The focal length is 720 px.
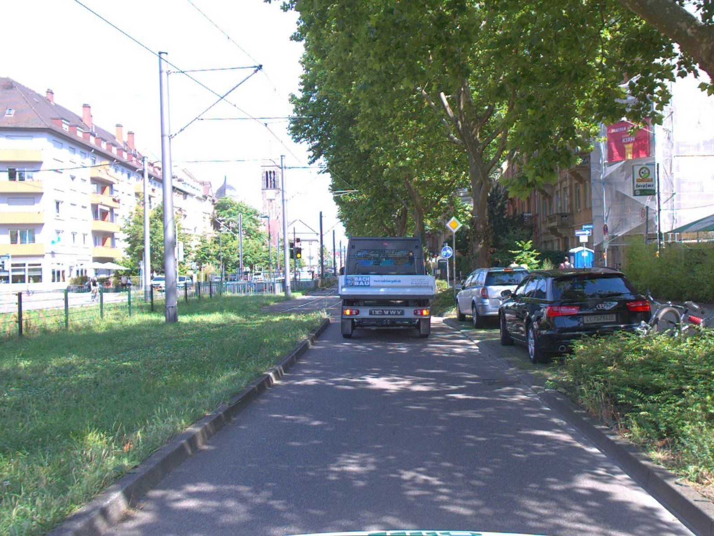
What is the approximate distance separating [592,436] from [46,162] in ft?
242

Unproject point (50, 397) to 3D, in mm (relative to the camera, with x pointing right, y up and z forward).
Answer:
(-3781, -1519, 9077)

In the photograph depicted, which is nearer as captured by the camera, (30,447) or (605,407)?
(30,447)

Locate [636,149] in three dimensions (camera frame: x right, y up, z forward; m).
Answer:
(15.63, 6.30, 39.64)

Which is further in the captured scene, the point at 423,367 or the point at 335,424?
the point at 423,367

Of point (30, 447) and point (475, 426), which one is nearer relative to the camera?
point (30, 447)

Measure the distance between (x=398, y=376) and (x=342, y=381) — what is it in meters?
0.94

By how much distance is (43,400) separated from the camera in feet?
29.3

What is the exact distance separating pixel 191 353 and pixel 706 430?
10.1m

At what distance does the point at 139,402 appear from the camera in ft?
27.7

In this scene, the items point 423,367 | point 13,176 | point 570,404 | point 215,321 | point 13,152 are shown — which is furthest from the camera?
point 13,176

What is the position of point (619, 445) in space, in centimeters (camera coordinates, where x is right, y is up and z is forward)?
(218, -141, 592)

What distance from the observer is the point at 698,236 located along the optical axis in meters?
40.4

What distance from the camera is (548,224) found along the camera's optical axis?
5649 cm

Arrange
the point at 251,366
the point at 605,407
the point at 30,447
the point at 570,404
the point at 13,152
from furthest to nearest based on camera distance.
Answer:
1. the point at 13,152
2. the point at 251,366
3. the point at 570,404
4. the point at 605,407
5. the point at 30,447

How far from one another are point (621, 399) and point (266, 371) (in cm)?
541

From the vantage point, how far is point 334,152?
44.7m

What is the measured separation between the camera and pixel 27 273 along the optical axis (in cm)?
7130

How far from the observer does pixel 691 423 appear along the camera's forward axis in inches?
200

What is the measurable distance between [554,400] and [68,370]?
7495 mm

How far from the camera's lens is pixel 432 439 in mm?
6554

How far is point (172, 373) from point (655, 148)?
34511mm

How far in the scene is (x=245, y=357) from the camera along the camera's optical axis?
12.7 meters
